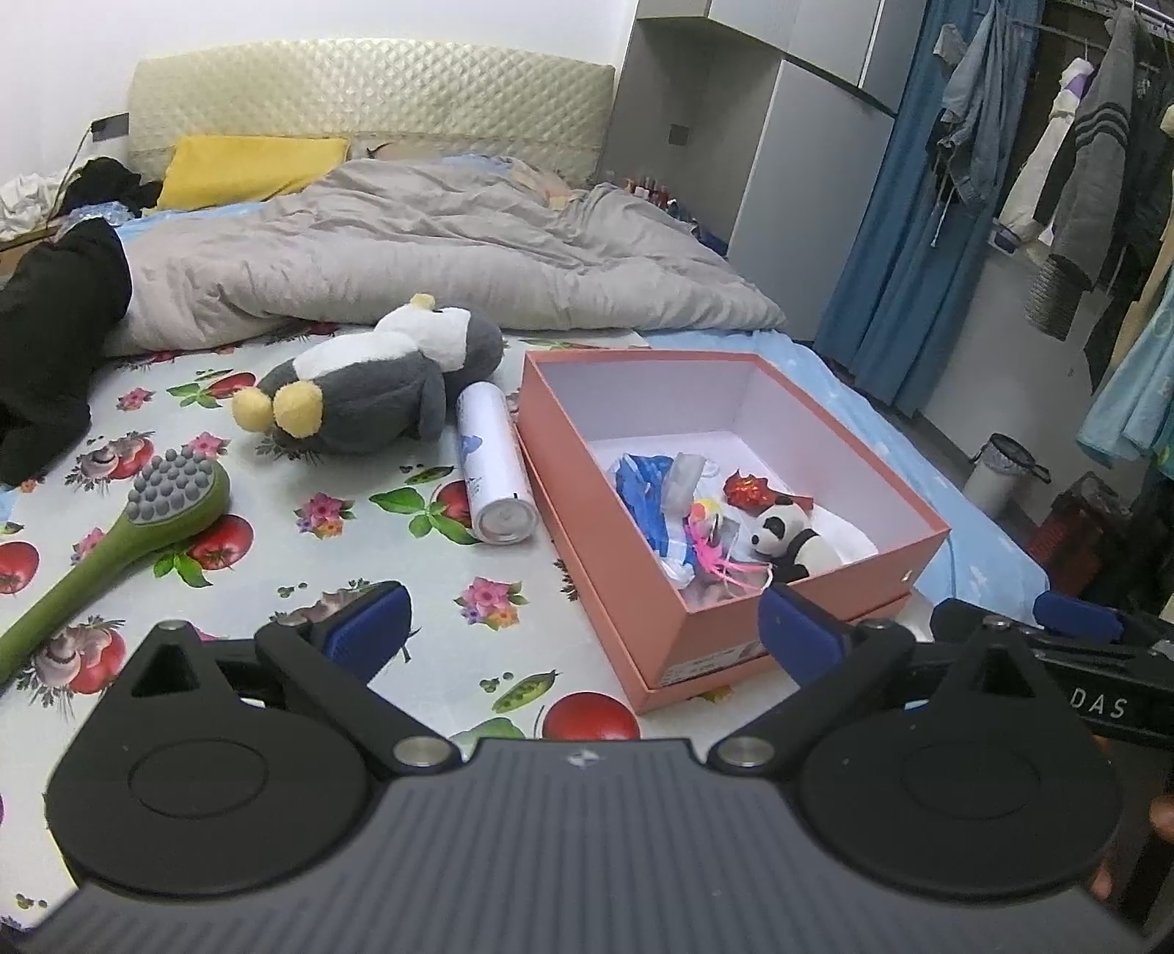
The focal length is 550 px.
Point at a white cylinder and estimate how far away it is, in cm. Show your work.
Position in the image: (491, 469)
Edges: (461, 470), (521, 458)
Apparent size = √((521 - 461)² + (470 - 458)²) = 61 px
True size ≈ 5.9 cm
Distance = focal length · true size / apparent size = 550 · 5.9 / 61 = 53.2 cm
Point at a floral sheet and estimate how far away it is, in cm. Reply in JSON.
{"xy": [331, 558], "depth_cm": 44.0}
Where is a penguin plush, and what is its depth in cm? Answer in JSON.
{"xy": [367, 381], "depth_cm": 46.9}
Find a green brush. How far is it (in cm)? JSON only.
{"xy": [147, 514], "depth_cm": 36.8}
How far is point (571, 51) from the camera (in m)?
1.689
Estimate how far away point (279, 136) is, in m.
1.437
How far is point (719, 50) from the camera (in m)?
1.742
